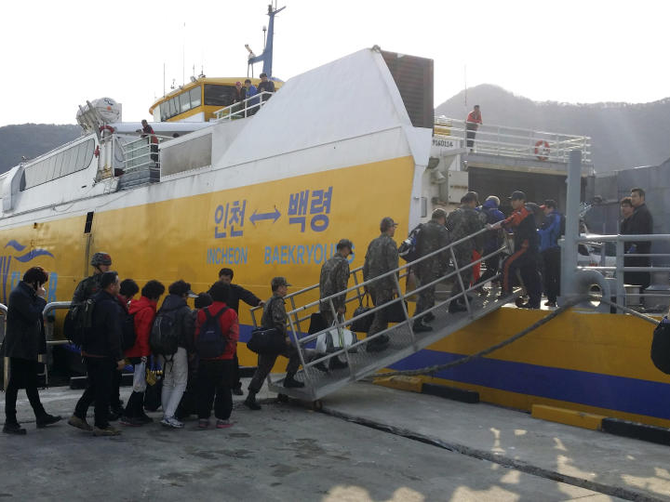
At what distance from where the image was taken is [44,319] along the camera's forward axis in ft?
27.7

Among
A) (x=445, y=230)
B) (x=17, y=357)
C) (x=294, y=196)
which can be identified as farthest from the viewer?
(x=294, y=196)

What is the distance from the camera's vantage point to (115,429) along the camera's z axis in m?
6.35

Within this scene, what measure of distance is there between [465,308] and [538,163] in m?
5.28

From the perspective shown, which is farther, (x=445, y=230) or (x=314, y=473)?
(x=445, y=230)

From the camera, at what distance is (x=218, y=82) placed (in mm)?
18737

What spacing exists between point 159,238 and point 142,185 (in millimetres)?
1582

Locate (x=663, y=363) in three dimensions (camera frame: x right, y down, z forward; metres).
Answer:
(1.60, 0.55, 3.47)

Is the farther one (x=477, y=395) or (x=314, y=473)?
(x=477, y=395)

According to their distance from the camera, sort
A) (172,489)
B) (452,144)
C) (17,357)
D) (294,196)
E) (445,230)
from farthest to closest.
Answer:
(452,144), (294,196), (445,230), (17,357), (172,489)

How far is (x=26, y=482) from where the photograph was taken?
4.77m

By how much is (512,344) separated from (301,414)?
2.51 metres

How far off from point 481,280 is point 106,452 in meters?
4.99

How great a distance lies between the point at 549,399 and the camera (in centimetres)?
759

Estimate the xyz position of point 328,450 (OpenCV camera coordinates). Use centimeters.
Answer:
(-6, 170, 592)

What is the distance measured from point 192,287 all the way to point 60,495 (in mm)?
7831

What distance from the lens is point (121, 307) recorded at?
6429 mm

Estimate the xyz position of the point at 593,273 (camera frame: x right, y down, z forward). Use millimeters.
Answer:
(2691, 238, 7377)

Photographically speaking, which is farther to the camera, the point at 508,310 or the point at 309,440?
the point at 508,310

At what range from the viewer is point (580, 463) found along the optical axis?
18.4 ft

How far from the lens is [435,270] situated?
8083mm

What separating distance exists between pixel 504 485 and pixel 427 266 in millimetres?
3324

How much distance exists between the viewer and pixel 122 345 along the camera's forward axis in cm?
645
